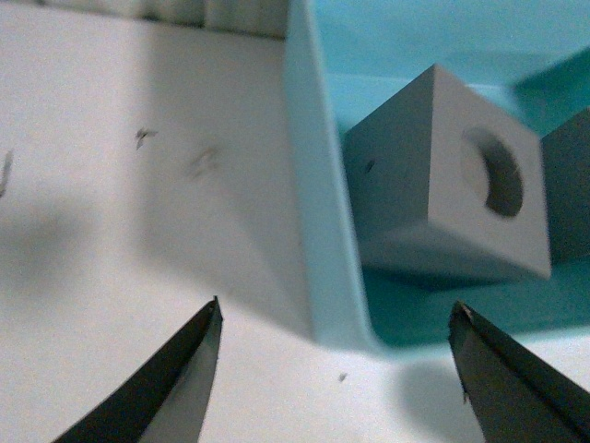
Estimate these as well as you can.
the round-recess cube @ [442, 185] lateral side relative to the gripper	right
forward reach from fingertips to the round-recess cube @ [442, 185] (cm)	9
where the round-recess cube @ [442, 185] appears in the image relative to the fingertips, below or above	above
